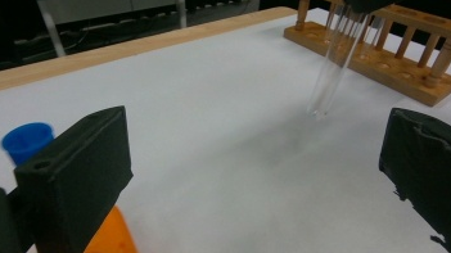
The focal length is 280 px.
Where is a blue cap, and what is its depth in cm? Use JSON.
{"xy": [27, 139], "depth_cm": 10.0}
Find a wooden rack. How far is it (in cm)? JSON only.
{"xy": [424, 82], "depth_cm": 33.0}
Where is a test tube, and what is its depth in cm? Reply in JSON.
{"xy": [352, 21], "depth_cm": 14.7}
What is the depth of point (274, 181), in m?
0.232
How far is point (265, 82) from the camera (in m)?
0.353
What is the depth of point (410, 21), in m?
0.313
